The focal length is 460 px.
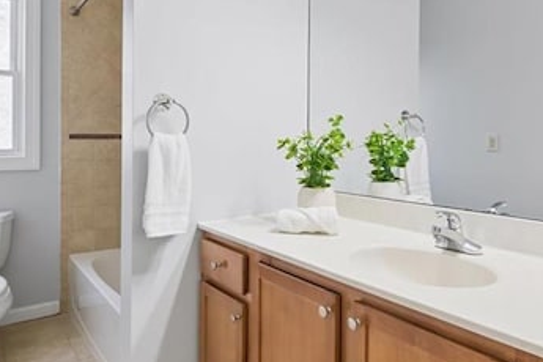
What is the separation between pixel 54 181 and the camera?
319 centimetres

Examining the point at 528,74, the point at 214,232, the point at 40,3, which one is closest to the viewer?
the point at 528,74

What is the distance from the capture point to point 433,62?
1644 millimetres

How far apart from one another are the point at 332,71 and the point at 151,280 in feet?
3.84

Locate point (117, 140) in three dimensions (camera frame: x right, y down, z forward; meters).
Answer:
(-1.06, -0.28, 3.38)

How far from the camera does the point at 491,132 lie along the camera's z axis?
1.46 m

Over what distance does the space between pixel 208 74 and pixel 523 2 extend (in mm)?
1156

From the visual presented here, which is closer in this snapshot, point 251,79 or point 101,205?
point 251,79

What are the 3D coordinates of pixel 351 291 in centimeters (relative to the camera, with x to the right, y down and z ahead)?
(20, 27, 113)

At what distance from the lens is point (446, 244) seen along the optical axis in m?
1.37

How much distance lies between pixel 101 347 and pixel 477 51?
228 centimetres

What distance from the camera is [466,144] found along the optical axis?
1538 millimetres

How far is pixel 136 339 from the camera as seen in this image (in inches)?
70.2

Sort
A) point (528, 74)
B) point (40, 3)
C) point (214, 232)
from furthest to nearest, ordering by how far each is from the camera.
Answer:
point (40, 3) → point (214, 232) → point (528, 74)

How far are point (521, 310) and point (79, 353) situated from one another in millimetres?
2479

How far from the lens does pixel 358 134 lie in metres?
2.00

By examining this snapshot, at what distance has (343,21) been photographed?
205cm

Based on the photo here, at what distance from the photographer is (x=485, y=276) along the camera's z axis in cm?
119

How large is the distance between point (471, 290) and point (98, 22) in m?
3.08

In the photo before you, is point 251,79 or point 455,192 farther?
point 251,79

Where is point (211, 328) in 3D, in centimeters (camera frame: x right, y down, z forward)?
(-22, 56, 179)

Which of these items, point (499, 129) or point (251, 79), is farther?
point (251, 79)

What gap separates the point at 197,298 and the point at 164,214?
0.40 meters
